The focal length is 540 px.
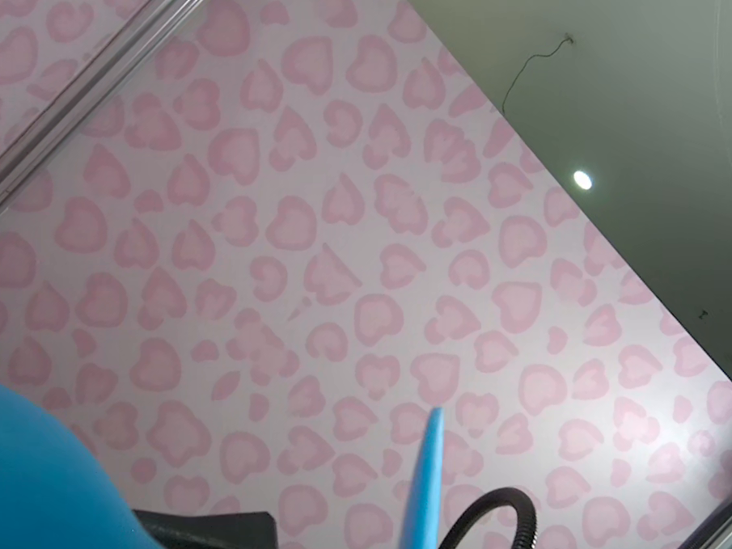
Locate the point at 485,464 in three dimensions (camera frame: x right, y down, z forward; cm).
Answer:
(17.5, 26.2, 76.4)

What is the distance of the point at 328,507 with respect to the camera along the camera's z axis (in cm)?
75.9

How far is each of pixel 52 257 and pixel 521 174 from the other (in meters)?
0.657

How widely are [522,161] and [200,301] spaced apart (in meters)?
0.488

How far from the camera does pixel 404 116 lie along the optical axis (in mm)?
781

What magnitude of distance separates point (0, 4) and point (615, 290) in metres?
0.801

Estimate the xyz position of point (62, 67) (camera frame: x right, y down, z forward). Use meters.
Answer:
(-0.369, -0.231, 0.707)

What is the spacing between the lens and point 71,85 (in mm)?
733

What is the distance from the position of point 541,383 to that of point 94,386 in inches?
24.93

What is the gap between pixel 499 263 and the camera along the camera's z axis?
2.557 feet

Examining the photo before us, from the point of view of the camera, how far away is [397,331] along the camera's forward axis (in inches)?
30.41

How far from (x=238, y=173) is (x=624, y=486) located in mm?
694

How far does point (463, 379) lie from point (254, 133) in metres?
0.434

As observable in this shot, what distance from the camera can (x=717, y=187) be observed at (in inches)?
89.20

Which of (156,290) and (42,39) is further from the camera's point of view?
(156,290)

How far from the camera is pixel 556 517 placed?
75.8cm

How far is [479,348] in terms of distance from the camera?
2.539 ft

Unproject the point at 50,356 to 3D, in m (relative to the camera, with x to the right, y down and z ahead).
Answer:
(-0.434, 0.110, 0.756)

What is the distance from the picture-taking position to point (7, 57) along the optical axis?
63.4cm

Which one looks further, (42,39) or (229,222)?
(229,222)
